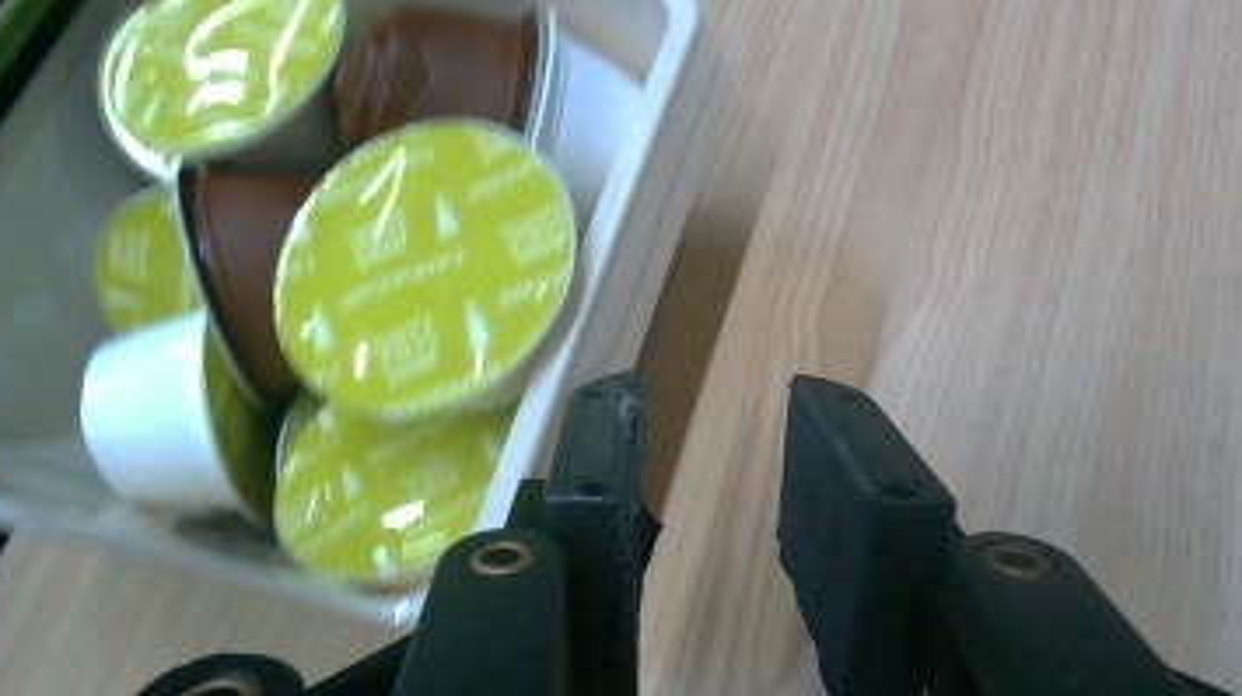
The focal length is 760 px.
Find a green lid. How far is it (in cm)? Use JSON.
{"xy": [428, 250], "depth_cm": 13.1}
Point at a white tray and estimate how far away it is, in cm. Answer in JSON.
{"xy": [1, 320], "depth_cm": 18.1}
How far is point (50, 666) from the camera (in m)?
0.32
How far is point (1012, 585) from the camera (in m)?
0.07
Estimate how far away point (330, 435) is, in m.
0.15
